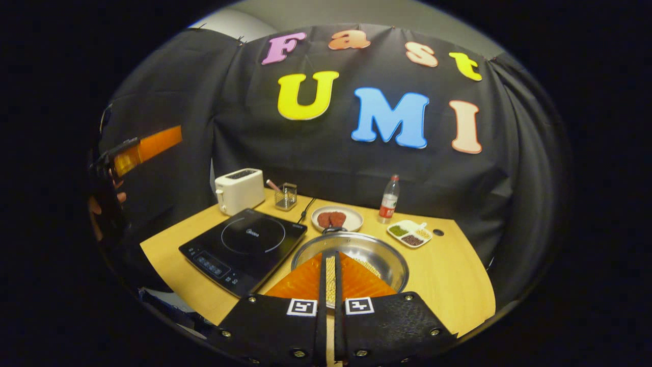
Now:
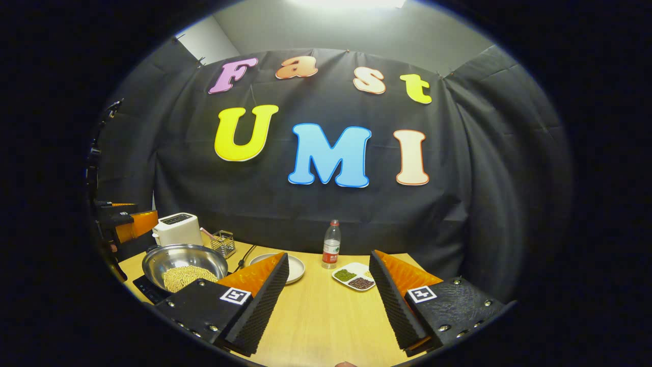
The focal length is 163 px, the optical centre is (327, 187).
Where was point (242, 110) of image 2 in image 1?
[302, 76]
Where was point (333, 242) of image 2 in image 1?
[392, 196]
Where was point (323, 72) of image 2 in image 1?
[375, 44]
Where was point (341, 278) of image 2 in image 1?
[395, 233]
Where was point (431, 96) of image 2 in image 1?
[480, 74]
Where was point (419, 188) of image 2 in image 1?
[472, 157]
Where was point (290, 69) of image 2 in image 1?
[342, 41]
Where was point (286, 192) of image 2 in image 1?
[348, 149]
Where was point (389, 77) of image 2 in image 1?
[439, 53]
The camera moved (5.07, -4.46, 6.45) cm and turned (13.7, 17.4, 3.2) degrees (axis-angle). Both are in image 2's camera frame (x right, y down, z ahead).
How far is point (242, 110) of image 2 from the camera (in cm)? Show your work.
In image 1: (302, 76)
Lens distortion: too large to triangulate
Depth by eye ≈ 65.4 cm
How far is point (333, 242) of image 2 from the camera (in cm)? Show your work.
In image 1: (392, 196)
Lens distortion: too large to triangulate
Depth by eye ≈ 56.6 cm
